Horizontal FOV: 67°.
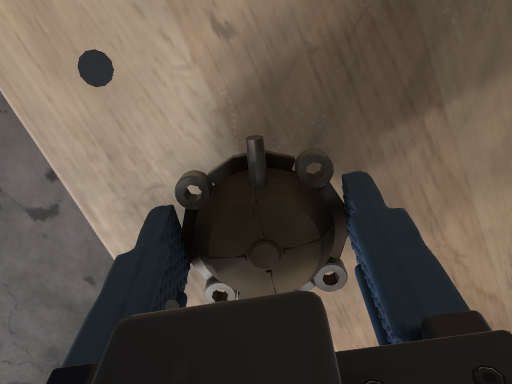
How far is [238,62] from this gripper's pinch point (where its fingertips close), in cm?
8.8

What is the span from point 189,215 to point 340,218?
60 millimetres

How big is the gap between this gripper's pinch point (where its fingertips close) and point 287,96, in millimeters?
77

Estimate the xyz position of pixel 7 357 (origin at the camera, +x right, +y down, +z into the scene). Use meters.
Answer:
(-0.909, 0.605, 1.403)

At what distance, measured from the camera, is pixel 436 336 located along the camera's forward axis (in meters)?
0.078

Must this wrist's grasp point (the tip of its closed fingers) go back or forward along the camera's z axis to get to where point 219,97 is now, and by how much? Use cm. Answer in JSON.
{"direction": "forward", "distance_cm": 4.6}

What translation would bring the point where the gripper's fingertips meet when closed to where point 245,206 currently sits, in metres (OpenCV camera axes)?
(-0.006, -0.005, -0.022)

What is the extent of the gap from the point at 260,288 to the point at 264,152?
0.171ft

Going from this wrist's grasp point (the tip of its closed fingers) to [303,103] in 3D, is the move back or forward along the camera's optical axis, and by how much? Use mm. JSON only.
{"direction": "forward", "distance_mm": 46}

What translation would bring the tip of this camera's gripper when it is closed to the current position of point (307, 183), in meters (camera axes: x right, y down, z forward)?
(0.017, -0.014, -0.014)

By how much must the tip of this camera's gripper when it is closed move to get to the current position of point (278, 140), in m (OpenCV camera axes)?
(0.010, -0.039, 0.053)

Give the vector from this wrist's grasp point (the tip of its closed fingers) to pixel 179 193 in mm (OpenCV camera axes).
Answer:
(-32, -10, -12)

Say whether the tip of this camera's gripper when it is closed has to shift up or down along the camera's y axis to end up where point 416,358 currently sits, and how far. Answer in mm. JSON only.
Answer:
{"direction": "down", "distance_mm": 18}

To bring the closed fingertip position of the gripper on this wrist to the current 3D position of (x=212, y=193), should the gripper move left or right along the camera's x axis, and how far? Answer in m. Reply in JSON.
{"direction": "left", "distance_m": 0.019}

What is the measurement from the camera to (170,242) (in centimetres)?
14.3

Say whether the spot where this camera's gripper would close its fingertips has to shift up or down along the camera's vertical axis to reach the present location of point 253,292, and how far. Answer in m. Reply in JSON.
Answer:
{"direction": "down", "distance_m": 0.028}

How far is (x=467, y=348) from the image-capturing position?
65 mm

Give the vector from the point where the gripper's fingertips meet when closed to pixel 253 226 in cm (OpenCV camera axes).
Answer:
(-0.3, 0.2, -2.2)

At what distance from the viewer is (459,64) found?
0.196 metres
